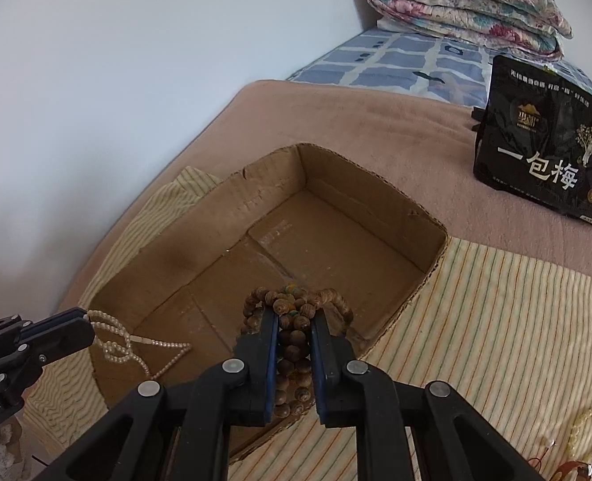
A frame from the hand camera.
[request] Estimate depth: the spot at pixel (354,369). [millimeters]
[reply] 78 millimeters
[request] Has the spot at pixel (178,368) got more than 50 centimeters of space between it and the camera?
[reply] no
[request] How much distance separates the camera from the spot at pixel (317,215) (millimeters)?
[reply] 263 millimeters
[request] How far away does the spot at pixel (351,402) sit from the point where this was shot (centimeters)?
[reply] 6.8 centimeters
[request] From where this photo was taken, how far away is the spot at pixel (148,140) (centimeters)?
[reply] 36.6 centimeters
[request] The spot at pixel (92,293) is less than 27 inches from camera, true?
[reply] yes
